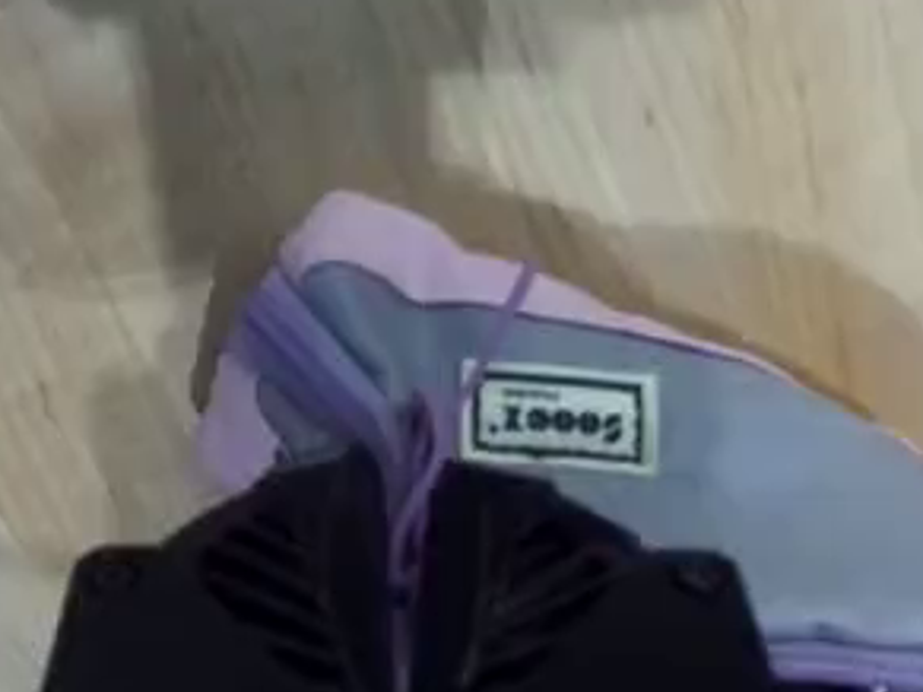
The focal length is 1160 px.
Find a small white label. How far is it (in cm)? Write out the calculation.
Pixel: (562, 420)
Opposite edges: (467, 410), (657, 424)
Apparent size = √((657 − 467)² + (424 − 410)²) = 191 px
Physical size ≈ 3.6 cm
Distance = focal length × physical size ÷ apparent size = 1160 × 3.6 ÷ 191 = 21.9 cm
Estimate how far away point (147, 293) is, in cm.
25.2
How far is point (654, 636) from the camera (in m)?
0.15
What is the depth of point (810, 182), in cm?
27.3
